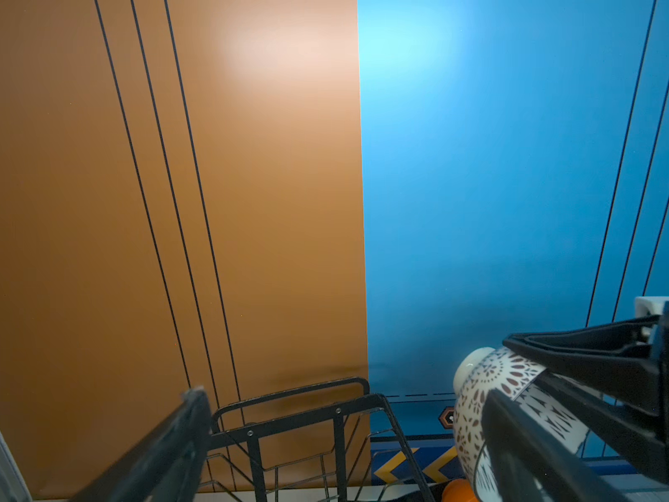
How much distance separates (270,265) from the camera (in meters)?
0.386

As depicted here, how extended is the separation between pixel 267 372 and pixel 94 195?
31.8 centimetres

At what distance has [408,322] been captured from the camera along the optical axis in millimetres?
405

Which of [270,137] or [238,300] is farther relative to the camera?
[238,300]

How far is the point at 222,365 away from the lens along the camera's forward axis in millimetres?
435

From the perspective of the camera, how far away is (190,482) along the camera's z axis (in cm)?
8.3

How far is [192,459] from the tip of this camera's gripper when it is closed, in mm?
46

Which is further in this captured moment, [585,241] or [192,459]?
[585,241]

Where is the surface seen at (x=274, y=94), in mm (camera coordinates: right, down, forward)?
(-69, -169, 325)

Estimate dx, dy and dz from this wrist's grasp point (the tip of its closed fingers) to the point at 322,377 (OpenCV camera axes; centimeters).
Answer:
(-2.2, 13.2, 34.2)

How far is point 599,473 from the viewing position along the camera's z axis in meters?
0.458

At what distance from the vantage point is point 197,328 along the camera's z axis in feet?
1.372

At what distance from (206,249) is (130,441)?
35.4 centimetres

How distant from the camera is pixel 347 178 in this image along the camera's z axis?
1.147ft

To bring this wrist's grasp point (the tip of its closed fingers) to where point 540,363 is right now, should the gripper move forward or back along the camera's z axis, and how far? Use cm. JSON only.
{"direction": "forward", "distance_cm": 6.3}

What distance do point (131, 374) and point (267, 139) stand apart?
0.390 m

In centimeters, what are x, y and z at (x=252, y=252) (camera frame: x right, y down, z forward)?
(-10.9, 0.1, 38.2)

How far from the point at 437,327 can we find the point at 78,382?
0.549 metres

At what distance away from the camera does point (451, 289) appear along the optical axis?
15.25 inches

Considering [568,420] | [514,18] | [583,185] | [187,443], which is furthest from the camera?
[583,185]

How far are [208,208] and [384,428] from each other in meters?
0.415

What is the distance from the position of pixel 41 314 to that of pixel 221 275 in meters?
0.267

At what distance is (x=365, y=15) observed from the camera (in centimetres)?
29.9

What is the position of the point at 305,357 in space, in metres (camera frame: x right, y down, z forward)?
(-0.042, 0.149, 0.427)

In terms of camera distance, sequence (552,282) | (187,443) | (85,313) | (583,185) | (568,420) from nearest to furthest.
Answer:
(187,443)
(568,420)
(583,185)
(552,282)
(85,313)

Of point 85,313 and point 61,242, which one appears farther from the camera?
point 85,313

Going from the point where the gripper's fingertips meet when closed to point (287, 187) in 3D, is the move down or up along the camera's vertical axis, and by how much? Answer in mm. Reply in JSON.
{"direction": "up", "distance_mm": 125}
